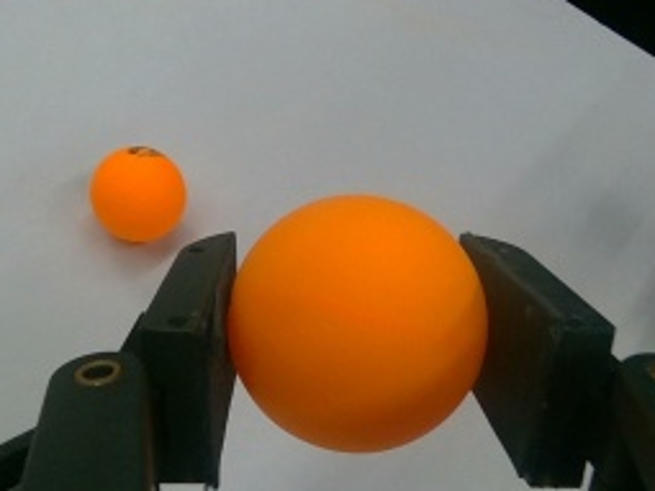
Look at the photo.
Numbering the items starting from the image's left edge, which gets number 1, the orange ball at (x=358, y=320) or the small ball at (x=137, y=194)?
the small ball
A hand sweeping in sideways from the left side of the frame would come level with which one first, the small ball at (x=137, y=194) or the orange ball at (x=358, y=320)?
the small ball
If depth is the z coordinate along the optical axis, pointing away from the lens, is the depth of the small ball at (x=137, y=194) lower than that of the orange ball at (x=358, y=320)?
no
